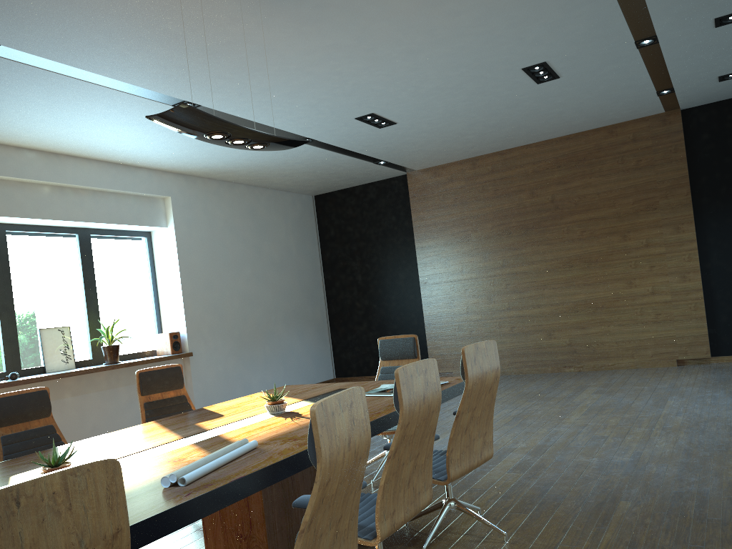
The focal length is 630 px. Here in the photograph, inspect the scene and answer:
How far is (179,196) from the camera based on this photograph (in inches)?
371

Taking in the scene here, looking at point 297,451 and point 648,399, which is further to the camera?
point 648,399

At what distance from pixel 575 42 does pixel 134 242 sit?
646 cm

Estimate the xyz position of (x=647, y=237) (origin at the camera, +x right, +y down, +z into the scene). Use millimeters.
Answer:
(4186, -983, 9424)

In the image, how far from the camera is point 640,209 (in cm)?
945

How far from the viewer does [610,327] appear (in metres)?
9.75

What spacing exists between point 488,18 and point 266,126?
3227 mm

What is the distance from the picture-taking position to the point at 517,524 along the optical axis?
12.4 ft

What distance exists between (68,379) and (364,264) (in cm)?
583

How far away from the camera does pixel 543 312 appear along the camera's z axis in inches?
404

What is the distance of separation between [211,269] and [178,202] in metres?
1.14

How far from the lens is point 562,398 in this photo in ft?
25.6

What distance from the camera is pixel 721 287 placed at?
9.06 m

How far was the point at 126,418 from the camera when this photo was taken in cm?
837

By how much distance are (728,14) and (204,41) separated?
479 centimetres

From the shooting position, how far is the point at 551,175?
33.1ft

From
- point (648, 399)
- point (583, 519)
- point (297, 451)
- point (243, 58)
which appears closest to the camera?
point (297, 451)

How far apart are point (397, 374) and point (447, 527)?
165 cm

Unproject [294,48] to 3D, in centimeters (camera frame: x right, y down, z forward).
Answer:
(-63, -223, 552)

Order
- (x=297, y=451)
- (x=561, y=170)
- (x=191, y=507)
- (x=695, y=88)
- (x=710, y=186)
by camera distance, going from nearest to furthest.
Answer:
1. (x=191, y=507)
2. (x=297, y=451)
3. (x=695, y=88)
4. (x=710, y=186)
5. (x=561, y=170)

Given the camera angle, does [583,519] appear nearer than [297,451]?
No

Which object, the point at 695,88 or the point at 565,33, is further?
the point at 695,88

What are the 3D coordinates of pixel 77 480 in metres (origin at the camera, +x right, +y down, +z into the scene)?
(-0.62, 0.38, 1.36)
